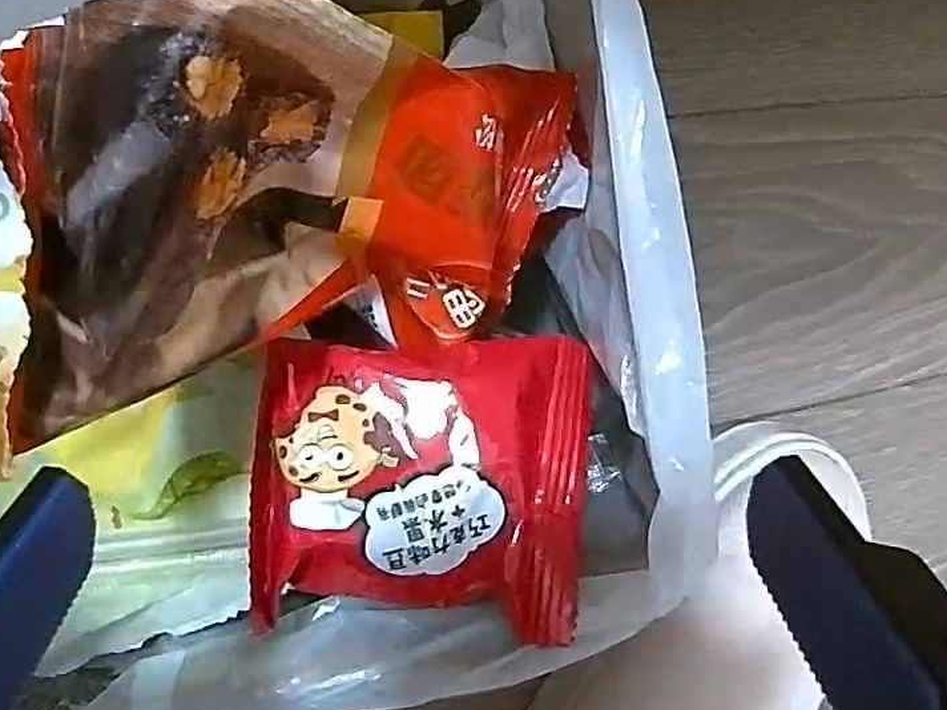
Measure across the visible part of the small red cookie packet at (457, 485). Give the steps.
Physical span ~ 6.9 cm
Edge pixels: (252, 474), (582, 492)
Apparent span = sqrt((582 - 252)**2 + (492 - 474)**2) = 330 px
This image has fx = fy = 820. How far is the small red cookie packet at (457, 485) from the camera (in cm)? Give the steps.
Distance from the camera = focal length * physical span / apparent span = 820 * 6.9 / 330 = 17.1 cm
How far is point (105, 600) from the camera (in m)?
0.171
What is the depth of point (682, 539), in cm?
14.7
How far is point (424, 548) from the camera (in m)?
0.159
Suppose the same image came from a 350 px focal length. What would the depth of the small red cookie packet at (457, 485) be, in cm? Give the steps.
Distance from the camera = focal length * physical span / apparent span = 350 * 6.9 / 330 = 7.3 cm
